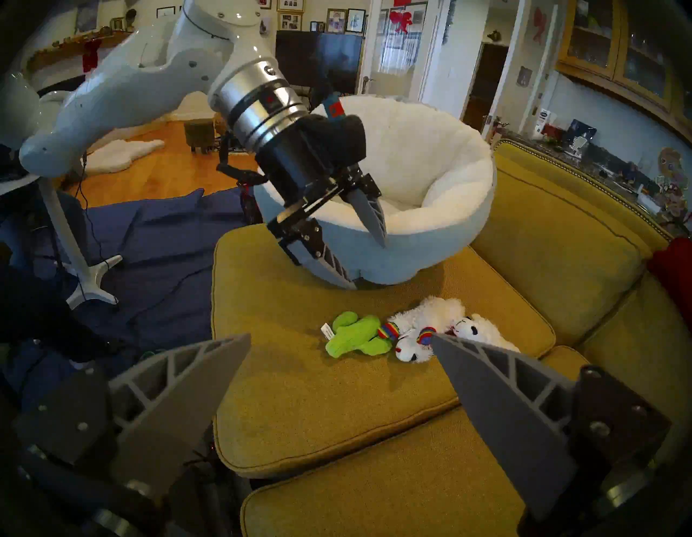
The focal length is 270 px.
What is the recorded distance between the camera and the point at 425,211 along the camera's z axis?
1.368ft

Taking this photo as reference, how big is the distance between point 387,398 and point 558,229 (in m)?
0.575

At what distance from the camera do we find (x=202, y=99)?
12.675 ft

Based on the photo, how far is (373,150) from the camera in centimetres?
56.7

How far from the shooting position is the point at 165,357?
0.072m

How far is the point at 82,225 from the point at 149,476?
67.91 inches

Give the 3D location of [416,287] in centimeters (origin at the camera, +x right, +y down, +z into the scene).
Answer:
(16.1, 4.5, 55.5)

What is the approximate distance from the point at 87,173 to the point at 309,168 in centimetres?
343.9

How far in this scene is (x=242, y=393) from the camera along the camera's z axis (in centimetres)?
37.4

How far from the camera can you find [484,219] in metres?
0.454

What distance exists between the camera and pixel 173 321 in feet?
3.851

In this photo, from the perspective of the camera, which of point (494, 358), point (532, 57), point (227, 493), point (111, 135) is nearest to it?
point (494, 358)

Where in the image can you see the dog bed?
(429,209)

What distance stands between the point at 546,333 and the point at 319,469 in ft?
1.721

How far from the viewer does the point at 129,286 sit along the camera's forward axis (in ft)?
4.215

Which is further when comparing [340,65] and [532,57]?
[340,65]

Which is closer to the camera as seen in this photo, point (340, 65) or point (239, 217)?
point (239, 217)

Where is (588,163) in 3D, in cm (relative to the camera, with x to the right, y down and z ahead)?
(153.4, -63.9, 133.6)
